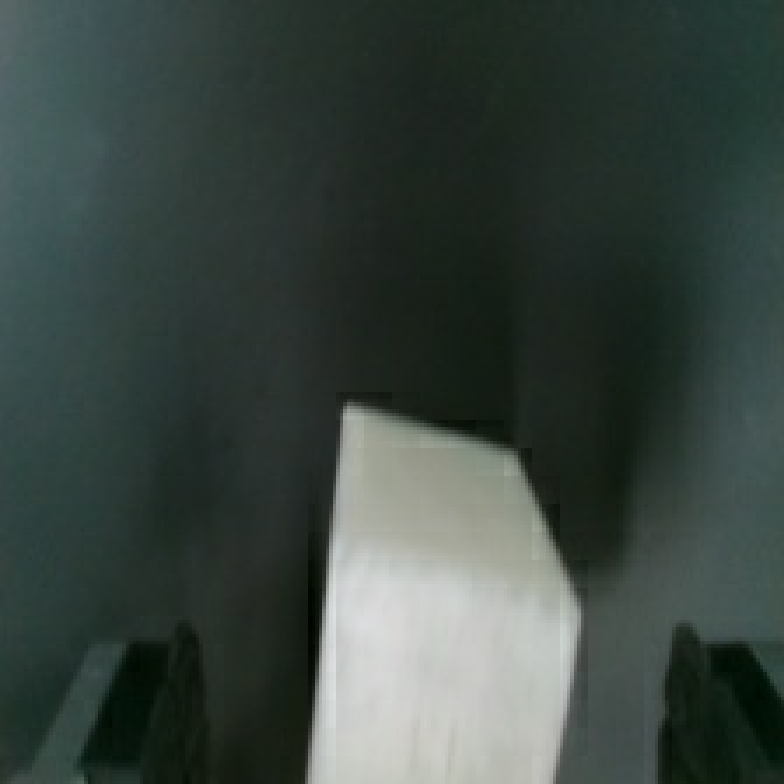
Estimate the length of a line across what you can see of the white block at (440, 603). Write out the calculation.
Real size: about 3.0 cm
Edges: (327, 593), (578, 616)
Size in pixels = sqrt((578 - 327)^2 + (616 - 593)^2) = 252 px
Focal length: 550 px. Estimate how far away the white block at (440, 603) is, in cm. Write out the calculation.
Distance from the camera = focal length * real size / size in pixels = 550 * 3.0 / 252 = 6.5 cm
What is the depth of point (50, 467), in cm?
8.9
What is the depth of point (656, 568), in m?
0.099
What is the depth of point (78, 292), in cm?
8.6
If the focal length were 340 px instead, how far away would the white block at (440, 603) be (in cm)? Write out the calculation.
Distance from the camera = focal length * real size / size in pixels = 340 * 3.0 / 252 = 4.0 cm
